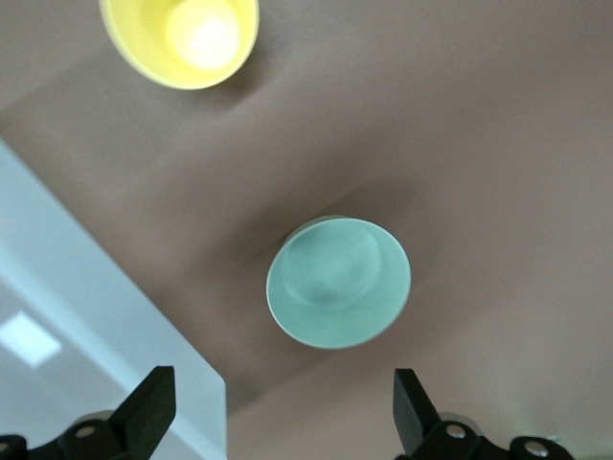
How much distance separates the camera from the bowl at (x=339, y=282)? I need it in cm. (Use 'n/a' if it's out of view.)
33.5
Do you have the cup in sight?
yes
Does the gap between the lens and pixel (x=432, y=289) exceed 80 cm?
no
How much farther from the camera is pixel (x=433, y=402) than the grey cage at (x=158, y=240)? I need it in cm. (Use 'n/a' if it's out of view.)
n/a
